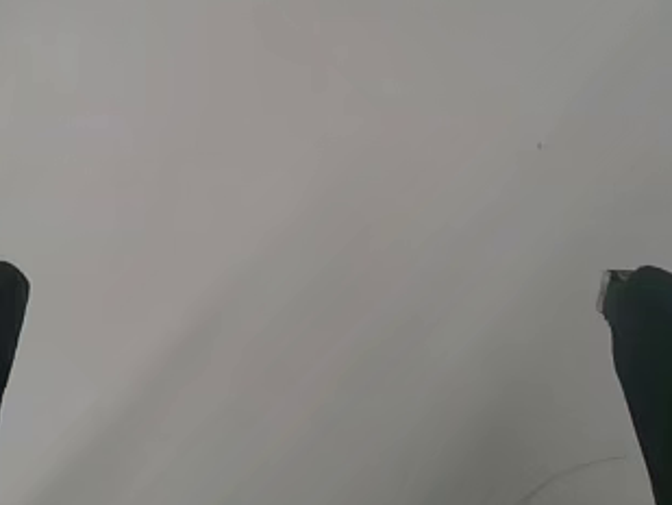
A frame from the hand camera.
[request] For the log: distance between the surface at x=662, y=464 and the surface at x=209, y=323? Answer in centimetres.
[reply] ~13.4 cm.
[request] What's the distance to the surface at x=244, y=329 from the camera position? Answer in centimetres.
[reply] ~20.7 cm.
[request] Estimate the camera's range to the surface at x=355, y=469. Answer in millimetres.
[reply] ~184 mm.
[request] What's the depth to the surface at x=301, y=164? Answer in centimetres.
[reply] ~23.2 cm.
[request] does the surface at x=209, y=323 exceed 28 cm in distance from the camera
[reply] No.
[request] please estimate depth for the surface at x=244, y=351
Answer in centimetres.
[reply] ~20.4 cm.
